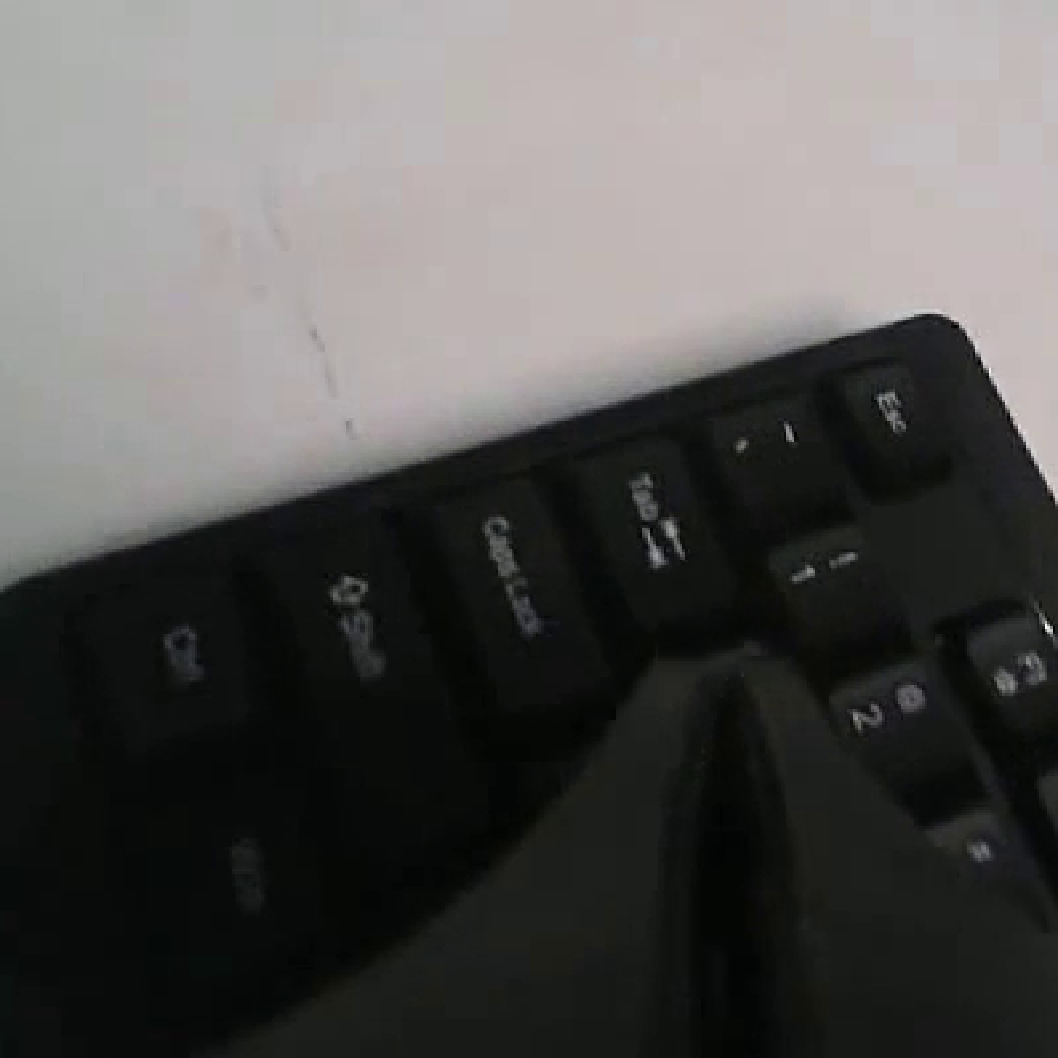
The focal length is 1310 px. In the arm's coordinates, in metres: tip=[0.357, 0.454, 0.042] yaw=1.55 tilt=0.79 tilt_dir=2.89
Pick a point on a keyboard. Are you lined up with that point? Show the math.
Keyboard: at (241, 744)
Where the gripper would land if lowered vertically: (606, 875)
Gap right in the picture ~ -0.044 m
Gap up in the picture ~ 0.010 m
Picture right, in the arm's axes = (cos(yaw), sin(yaw)) = (cos(1.55), sin(1.55)) = (0.021, 1.000)
Picture up, in the arm's axes = (-sin(yaw), cos(yaw)) = (-1.000, 0.021)
Move = gap right * picture right + gap up * picture up = -0.044 * (0.021, 1.000) + 0.010 * (-1.000, 0.021) = (-0.011, -0.044) m
Goal = tip + move = (0.357, 0.454) + (-0.011, -0.044) = (0.346, 0.410) m
Distance to move = sqrt((-0.011)**2 + (-0.044)**2) = 0.045 m
Lined up (within 0.02 m)? 0.045 >= 0.02, so no
